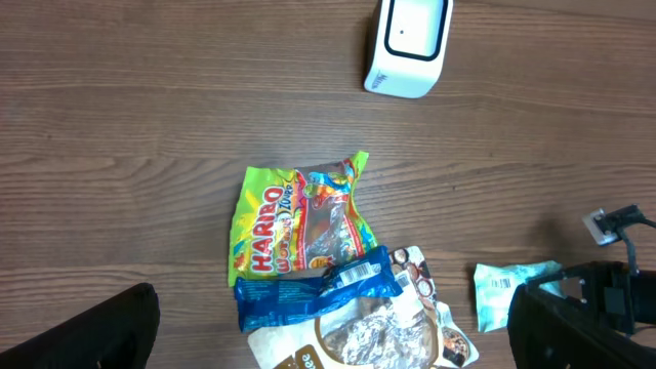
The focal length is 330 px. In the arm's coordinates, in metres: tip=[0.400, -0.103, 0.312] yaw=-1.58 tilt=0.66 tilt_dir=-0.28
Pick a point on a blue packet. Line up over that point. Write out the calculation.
Blue packet: pixel (277, 301)
Where the gripper would land: (274, 257)
Error right in the image ≈ 0.003 m
Error up in the image ≈ -0.046 m
Image right, in the arm's axes = (cos(yaw), sin(yaw)) = (cos(-1.58), sin(-1.58)) = (-0.009, -1.000)
Image up, in the arm's axes = (-sin(yaw), cos(yaw)) = (1.000, -0.009)
Move = error right × image right + error up × image up = 0.003 × (-0.009, -1.000) + (-0.046) × (1.000, -0.009) = (-0.046, -0.003) m
Target = tip + move = (0.400, -0.103) + (-0.046, -0.003) = (0.354, -0.106) m
Length of the move = √((-0.046)² + (-0.003)²) = 0.046 m
Lined up already (within 0.02 m)? 0.046 ≥ 0.02, so no
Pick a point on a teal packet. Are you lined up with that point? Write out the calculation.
Teal packet: pixel (497, 281)
Where the gripper would land: (274, 257)
Error right in the image ≈ 0.288 m
Error up in the image ≈ -0.030 m
Image right, in the arm's axes = (cos(yaw), sin(yaw)) = (cos(-1.58), sin(-1.58)) = (-0.009, -1.000)
Image up, in the arm's axes = (-sin(yaw), cos(yaw)) = (1.000, -0.009)
Move = error right × image right + error up × image up = 0.288 × (-0.009, -1.000) + (-0.030) × (1.000, -0.009) = (-0.033, -0.288) m
Target = tip + move = (0.400, -0.103) + (-0.033, -0.288) = (0.367, -0.391) m
Length of the move = √((-0.033)² + (-0.288)²) = 0.290 m
Lined up (within 0.02 m)? 0.290 ≥ 0.02, so no
